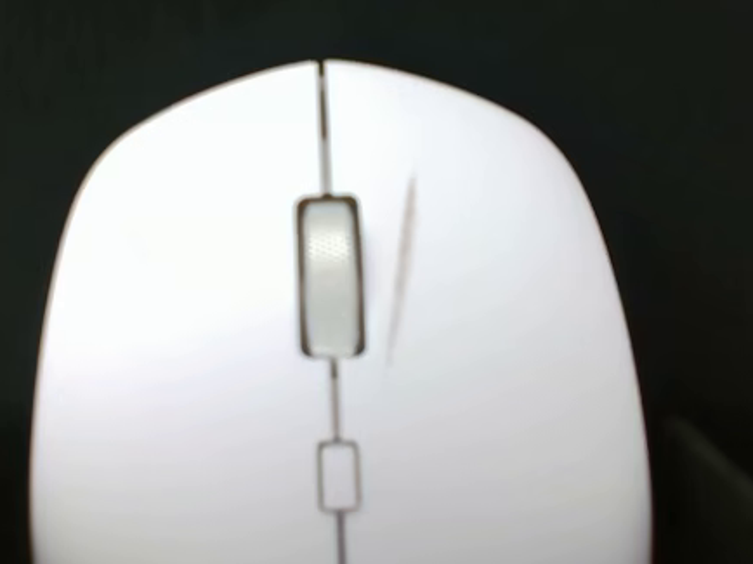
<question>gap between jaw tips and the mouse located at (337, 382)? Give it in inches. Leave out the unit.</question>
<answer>1.0</answer>
